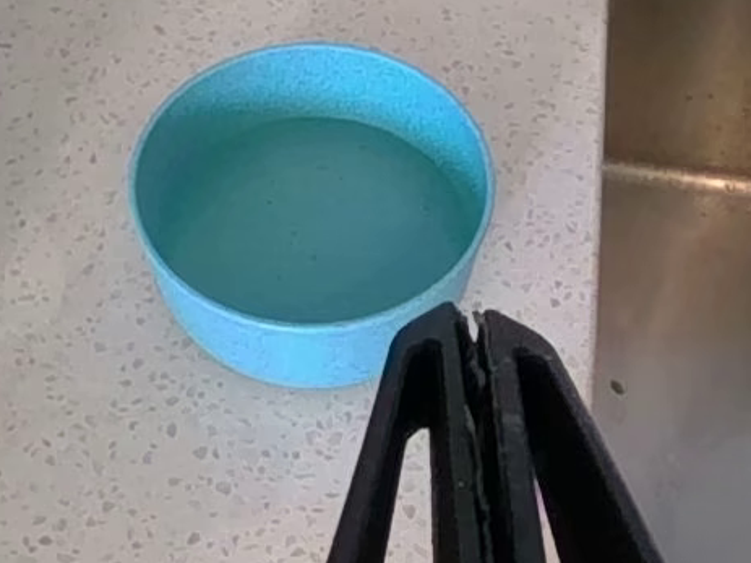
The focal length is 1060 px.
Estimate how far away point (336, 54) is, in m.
0.36
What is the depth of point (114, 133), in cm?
39.7
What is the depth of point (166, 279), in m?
0.32
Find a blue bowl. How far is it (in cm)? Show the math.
Pixel: (313, 158)
Opposite edges: (182, 324), (435, 81)
Span in the image = sqrt((435 - 182)**2 + (324 - 81)**2) = 351 px
Actual span ~ 12.0 cm
Distance from the camera = focal length * actual span / span in the image = 1060 * 12.0 / 351 = 36.2 cm
